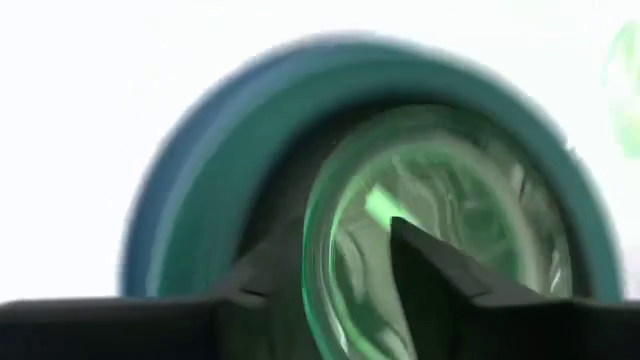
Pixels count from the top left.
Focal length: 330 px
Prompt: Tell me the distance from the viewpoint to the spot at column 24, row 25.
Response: ~171 millimeters

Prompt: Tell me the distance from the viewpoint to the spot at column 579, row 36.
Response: ~273 millimeters

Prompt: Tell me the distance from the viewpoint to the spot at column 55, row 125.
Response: ~167 millimeters

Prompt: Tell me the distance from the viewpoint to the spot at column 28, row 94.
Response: ~166 millimeters

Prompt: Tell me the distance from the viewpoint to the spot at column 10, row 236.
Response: ~155 millimeters

